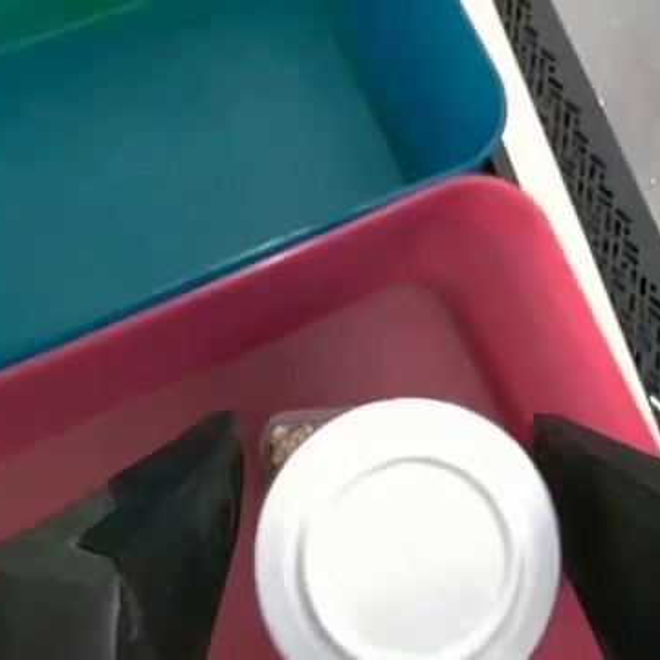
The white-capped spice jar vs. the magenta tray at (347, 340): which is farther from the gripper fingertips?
magenta tray
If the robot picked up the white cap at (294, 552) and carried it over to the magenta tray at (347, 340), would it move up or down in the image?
up
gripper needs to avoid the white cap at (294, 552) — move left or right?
right
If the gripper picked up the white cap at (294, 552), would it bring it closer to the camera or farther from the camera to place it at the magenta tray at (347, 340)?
farther
